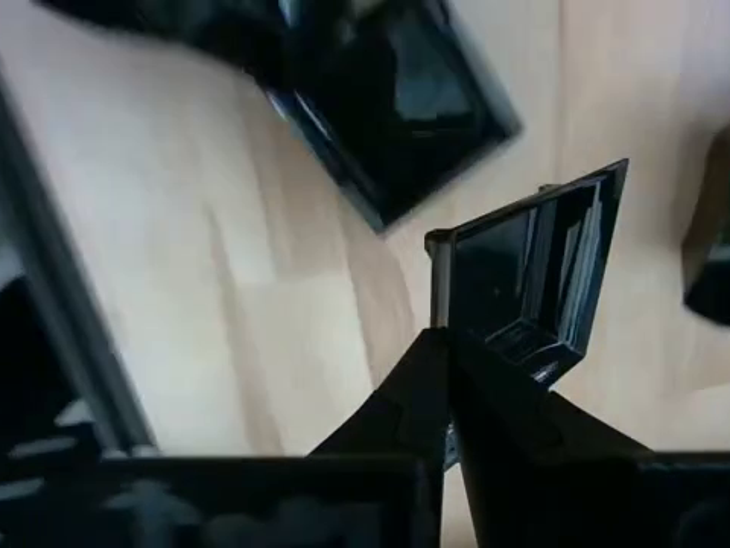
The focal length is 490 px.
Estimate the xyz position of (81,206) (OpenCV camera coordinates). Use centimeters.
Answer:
(-10.0, -2.4, 18.3)

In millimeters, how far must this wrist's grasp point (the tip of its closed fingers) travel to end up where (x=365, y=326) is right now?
99

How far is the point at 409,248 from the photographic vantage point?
0.193 m

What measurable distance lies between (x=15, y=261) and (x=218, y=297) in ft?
0.233

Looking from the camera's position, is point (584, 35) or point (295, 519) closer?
point (295, 519)

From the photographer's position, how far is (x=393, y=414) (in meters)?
0.068

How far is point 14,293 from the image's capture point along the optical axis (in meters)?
0.193

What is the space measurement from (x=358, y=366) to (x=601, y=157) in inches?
5.06

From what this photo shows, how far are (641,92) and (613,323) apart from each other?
9.6cm

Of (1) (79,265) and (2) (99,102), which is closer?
(2) (99,102)

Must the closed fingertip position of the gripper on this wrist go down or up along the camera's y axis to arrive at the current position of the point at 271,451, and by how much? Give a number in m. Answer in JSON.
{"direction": "down", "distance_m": 0.061}

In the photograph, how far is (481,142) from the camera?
0.172 metres

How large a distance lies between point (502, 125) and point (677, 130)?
71 mm

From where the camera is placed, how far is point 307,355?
0.684ft

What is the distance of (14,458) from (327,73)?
0.206 metres

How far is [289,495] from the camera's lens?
3.4cm

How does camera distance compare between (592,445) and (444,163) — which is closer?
(592,445)

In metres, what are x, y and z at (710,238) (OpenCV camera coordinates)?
(0.125, -0.013, 0.168)

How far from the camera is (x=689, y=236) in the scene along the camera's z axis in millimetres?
194

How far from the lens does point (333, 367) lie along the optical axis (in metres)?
0.211

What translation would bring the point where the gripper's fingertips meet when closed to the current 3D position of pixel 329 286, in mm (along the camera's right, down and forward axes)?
(-34, -13, 90)

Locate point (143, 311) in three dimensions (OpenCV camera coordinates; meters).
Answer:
(-0.085, 0.014, 0.199)

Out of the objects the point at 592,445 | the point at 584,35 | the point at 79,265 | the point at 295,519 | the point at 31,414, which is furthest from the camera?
the point at 31,414

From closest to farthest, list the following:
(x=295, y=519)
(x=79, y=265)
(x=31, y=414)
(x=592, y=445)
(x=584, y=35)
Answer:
(x=295, y=519) < (x=592, y=445) < (x=584, y=35) < (x=79, y=265) < (x=31, y=414)

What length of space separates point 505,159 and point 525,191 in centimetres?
1.5

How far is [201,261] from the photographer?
0.192 meters

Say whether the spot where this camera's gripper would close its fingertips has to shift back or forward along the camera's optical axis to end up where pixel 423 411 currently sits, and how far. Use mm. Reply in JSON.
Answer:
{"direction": "back", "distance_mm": 40}
